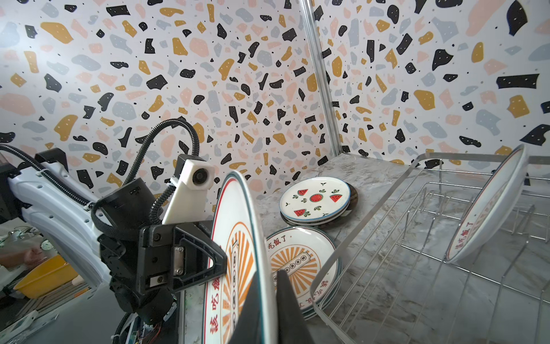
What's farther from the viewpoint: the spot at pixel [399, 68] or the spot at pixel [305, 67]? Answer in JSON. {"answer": "spot at pixel [305, 67]"}
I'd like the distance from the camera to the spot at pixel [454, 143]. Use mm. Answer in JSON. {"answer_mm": 500}
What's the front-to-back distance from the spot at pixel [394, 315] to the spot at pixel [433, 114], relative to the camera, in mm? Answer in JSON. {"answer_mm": 226}
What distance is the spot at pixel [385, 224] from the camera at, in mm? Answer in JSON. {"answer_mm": 440}
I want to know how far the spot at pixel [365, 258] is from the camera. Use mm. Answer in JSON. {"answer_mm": 386}
